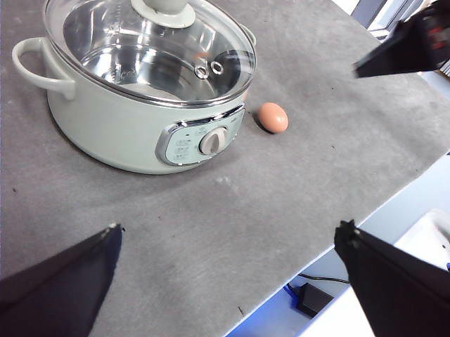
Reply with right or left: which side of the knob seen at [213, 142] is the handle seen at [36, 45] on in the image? left
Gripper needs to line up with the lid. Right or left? left
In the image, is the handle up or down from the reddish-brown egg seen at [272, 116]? up
